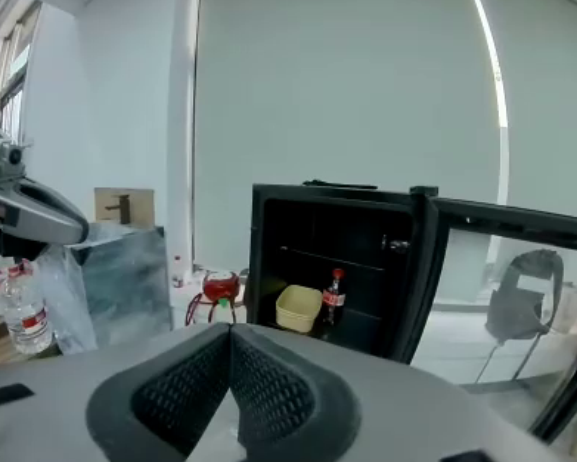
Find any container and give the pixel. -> <298, 307>
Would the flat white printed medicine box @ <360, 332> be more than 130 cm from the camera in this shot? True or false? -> I'd need a view that shows the flat white printed medicine box, and this one doesn't.
